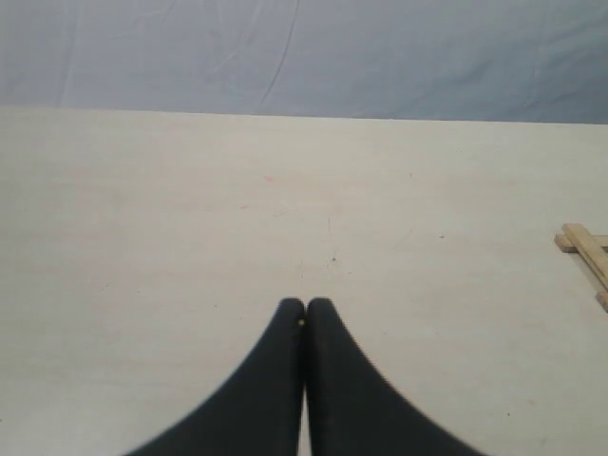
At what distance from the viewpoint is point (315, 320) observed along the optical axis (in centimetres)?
10.2

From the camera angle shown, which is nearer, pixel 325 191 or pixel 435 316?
pixel 435 316

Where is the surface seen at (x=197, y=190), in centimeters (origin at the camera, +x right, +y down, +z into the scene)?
(-10.6, -1.7, 47.0)

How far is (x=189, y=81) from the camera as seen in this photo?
0.686 m

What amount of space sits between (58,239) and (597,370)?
41.2 cm

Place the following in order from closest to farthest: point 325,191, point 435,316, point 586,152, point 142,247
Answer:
point 435,316 < point 142,247 < point 325,191 < point 586,152

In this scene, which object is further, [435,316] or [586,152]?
[586,152]

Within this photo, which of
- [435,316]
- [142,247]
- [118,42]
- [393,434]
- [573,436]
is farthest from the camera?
[118,42]

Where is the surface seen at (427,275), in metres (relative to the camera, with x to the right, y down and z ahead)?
(0.098, 0.054, 0.368)

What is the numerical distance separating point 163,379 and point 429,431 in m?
0.255

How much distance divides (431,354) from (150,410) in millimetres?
175

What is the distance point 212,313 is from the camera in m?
0.331

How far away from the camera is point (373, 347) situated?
1.012 feet

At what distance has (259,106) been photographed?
710 millimetres

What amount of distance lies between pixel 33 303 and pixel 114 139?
0.275 metres

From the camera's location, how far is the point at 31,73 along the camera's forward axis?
66.4cm

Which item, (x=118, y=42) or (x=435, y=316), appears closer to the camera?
(x=435, y=316)

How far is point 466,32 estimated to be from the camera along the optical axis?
0.664 m

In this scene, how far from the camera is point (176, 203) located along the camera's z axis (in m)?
0.448

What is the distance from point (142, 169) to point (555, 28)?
1.930ft

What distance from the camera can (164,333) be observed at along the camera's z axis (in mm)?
315

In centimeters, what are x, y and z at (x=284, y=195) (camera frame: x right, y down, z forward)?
(-1.8, -1.2, 46.4)

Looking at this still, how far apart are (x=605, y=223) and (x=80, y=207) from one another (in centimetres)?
48.6
